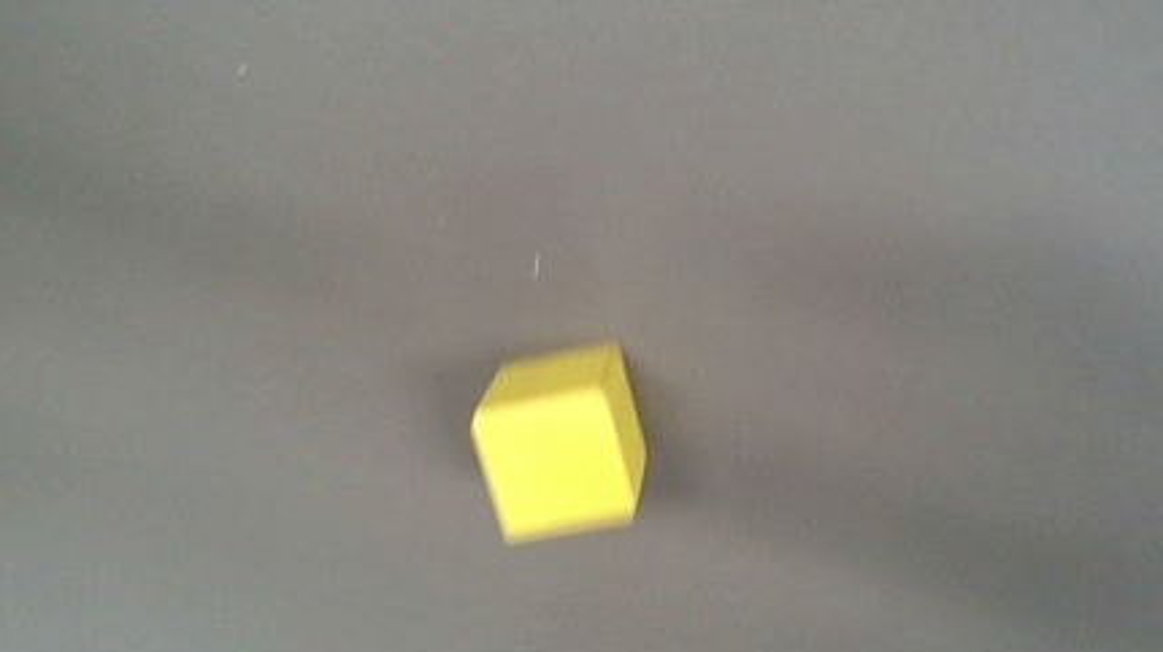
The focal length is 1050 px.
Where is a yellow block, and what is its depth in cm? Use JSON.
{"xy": [561, 447], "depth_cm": 36.4}
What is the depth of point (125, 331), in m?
0.43
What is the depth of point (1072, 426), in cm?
39.6
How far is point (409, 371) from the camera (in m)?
0.42
